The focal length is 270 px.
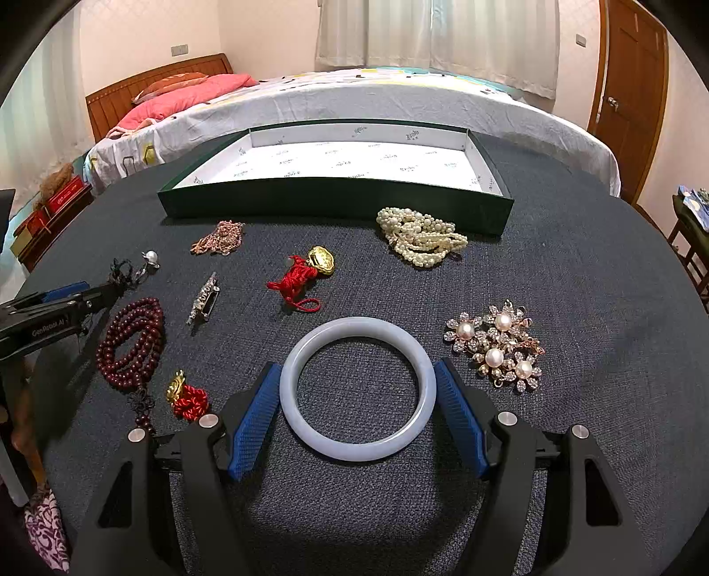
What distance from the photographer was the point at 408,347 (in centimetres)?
12.4

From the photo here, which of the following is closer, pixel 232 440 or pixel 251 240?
pixel 232 440

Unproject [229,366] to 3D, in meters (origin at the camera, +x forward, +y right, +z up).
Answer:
(0.126, -0.066, -0.035)

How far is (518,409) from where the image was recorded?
104mm

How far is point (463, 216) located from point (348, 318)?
11.6 centimetres

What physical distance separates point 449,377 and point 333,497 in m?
0.07

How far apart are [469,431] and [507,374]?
5.7 centimetres

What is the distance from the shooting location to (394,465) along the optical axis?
0.09 m

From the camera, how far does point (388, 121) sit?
0.31 metres

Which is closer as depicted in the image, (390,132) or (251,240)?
(251,240)

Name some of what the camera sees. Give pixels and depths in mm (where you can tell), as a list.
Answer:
- pale bangle (358, 401)
- green box (337, 202): 192 mm
- worktop (598, 288)

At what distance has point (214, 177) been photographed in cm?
28.8

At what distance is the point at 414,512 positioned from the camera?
80mm

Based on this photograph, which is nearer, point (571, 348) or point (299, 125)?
point (571, 348)

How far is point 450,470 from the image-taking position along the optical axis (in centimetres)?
9.0

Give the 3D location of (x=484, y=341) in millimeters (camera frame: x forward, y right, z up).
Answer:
(121, 61, -21)

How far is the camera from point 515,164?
0.32 meters

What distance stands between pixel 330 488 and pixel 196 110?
923 millimetres
